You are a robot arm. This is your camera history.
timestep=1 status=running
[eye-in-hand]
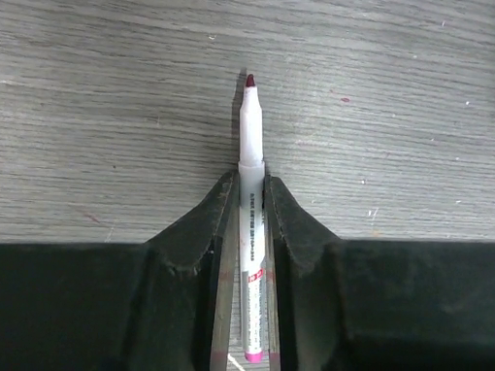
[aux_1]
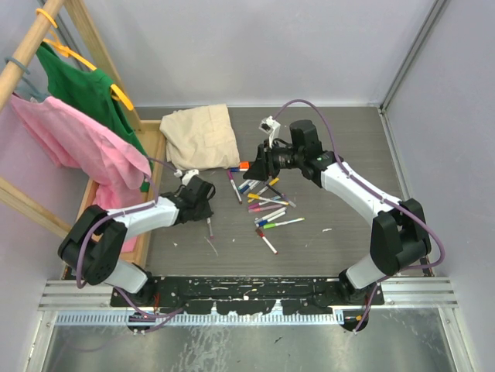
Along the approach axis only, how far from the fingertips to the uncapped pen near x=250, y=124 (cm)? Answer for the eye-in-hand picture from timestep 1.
Looks like 1.2 cm.

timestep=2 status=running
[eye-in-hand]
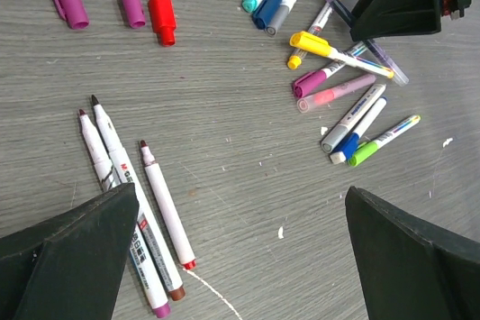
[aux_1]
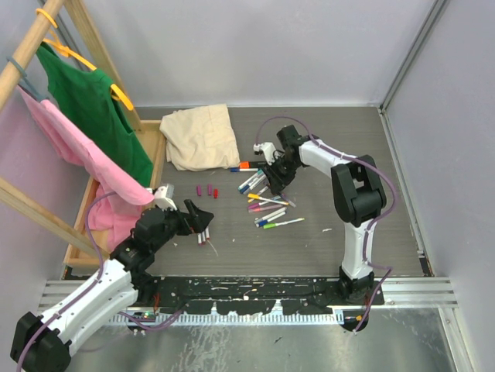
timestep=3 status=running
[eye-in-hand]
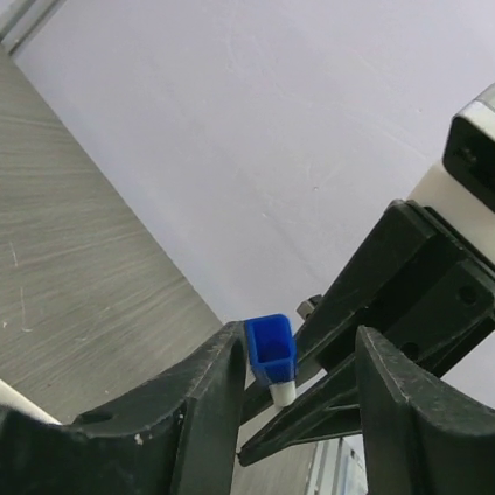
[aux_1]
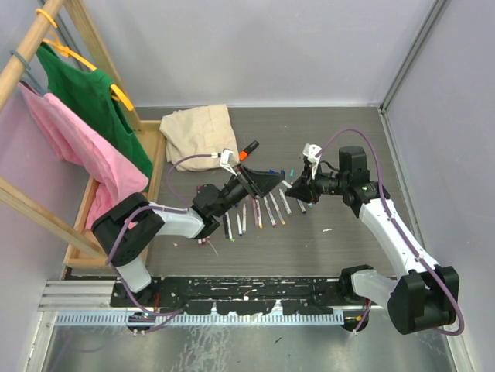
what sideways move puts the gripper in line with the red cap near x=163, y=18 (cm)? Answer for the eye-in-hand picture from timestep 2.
Approximately 5.4 cm left.

